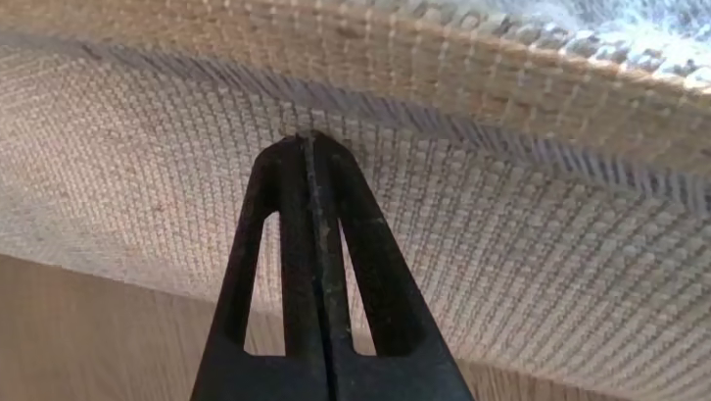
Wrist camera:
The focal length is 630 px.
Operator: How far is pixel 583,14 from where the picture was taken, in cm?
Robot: roughly 22.9 centimetres
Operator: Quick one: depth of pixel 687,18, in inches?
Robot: roughly 8.5 inches
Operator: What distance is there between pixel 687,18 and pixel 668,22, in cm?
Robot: roughly 0.5 centimetres
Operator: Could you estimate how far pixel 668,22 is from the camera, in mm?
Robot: roughly 218 millimetres
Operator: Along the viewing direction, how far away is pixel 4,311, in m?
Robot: roughly 0.371 metres
